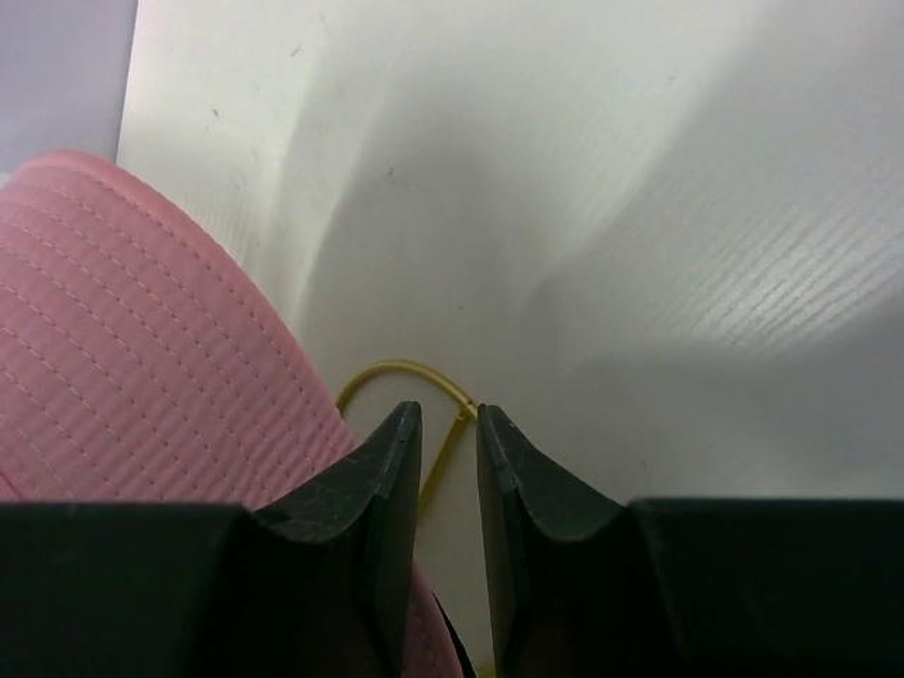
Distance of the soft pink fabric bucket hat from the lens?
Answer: 0.121 metres
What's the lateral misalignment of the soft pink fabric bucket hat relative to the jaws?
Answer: 0.061 metres to the left
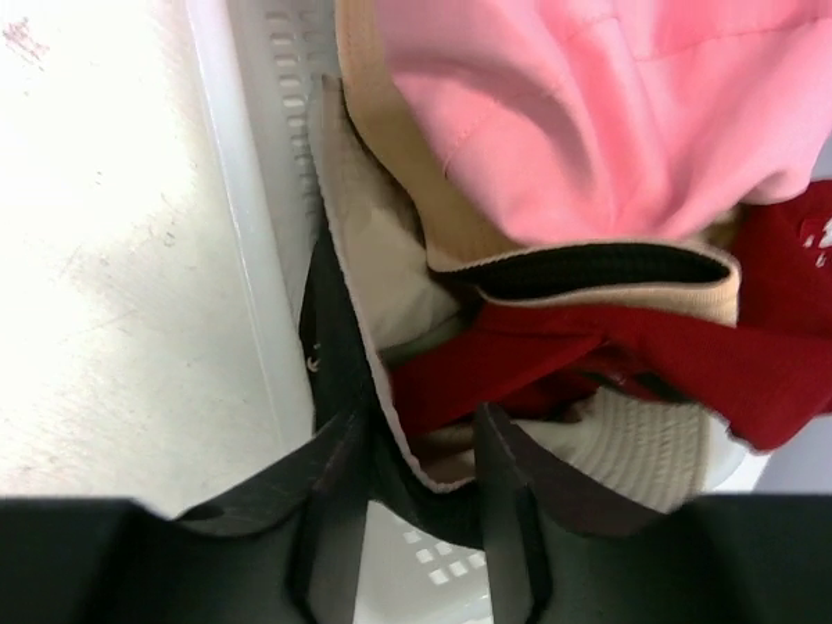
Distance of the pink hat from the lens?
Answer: 0.174 metres
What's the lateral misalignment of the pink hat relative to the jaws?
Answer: 0.055 metres to the right
